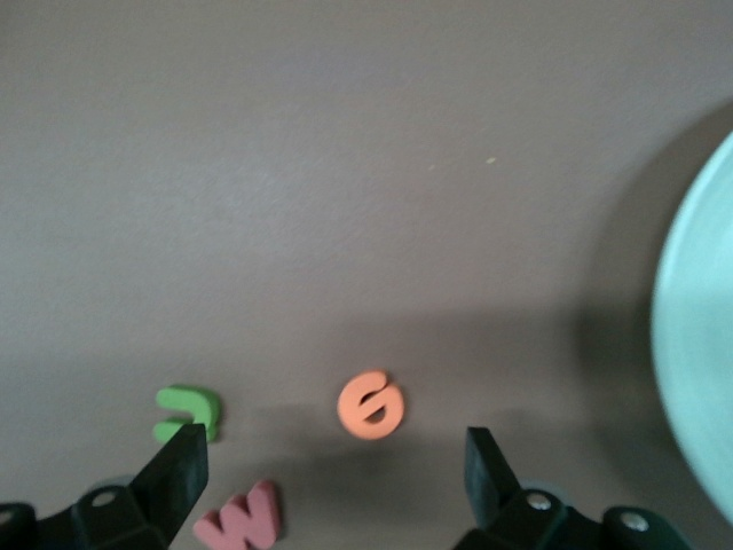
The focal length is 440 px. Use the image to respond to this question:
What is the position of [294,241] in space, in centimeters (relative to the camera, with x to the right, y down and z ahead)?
(-3.1, -1.5, 18.5)

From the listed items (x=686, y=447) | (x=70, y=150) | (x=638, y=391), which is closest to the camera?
(x=686, y=447)

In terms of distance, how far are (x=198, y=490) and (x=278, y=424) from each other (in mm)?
48

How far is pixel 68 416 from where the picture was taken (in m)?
0.195

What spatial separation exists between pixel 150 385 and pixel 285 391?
6.0 centimetres

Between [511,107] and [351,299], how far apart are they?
0.330 ft

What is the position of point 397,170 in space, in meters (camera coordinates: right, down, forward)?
(0.012, -0.043, 0.180)

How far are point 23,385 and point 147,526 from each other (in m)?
0.147

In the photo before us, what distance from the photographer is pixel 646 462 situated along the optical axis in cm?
17.2

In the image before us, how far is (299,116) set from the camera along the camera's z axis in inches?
7.22

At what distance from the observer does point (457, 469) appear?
7.11 inches

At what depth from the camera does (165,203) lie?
7.45 inches

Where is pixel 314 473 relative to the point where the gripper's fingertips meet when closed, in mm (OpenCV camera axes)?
(-12, 23, 22)

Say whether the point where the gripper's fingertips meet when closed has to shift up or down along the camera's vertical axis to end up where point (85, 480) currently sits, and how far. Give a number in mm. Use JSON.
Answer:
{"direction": "down", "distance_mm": 31}

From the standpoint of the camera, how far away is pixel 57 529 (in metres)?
0.102

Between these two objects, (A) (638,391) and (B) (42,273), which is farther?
(B) (42,273)

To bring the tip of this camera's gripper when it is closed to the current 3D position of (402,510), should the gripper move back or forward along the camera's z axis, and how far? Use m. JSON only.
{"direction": "forward", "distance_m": 0.019}

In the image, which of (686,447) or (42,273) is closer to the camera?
(686,447)

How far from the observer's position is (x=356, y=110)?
0.181 m

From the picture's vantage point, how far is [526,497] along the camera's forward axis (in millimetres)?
106

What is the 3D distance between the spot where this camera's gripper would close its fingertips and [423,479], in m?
0.044

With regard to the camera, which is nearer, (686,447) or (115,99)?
(686,447)

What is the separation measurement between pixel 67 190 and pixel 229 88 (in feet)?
0.279

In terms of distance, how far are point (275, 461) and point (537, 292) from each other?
0.424 ft

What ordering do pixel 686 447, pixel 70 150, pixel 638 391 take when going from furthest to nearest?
pixel 70 150
pixel 638 391
pixel 686 447

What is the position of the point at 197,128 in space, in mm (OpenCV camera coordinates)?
(-73, -63, 187)

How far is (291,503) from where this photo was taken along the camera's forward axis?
0.187m
